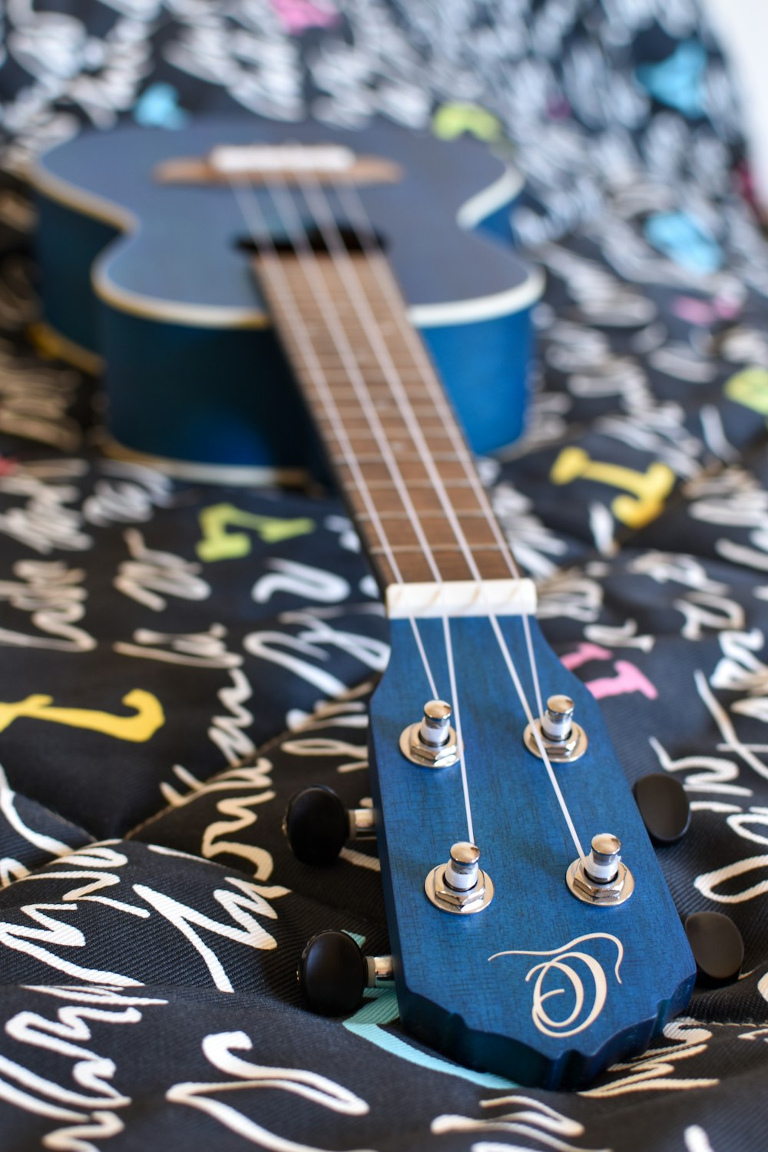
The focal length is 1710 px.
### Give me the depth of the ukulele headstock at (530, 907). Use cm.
36.5 centimeters.

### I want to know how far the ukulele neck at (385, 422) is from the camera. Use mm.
520 millimeters.

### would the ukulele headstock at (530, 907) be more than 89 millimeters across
No.

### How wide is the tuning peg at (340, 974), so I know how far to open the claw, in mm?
18 millimeters.

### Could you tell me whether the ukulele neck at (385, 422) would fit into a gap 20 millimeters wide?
No.

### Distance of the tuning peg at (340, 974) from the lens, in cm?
36.9 centimeters.

